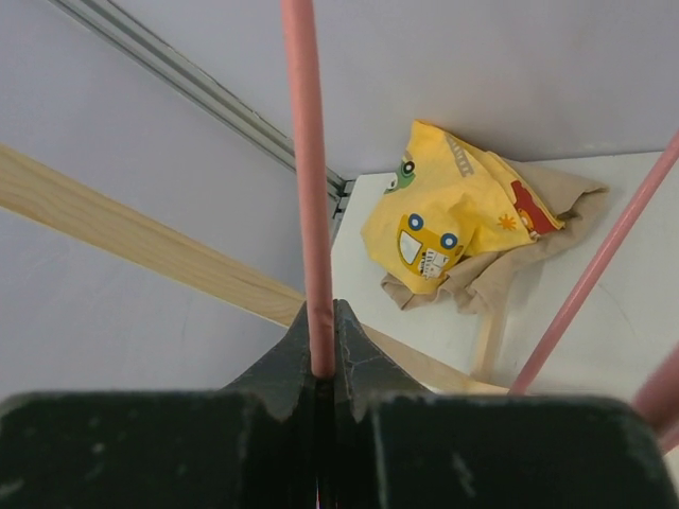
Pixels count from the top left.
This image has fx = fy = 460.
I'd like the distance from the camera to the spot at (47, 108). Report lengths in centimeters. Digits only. 51.6
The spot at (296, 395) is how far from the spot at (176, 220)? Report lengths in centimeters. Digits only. 60.5
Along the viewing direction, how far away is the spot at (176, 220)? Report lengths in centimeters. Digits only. 63.3
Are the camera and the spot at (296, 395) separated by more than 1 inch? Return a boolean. True
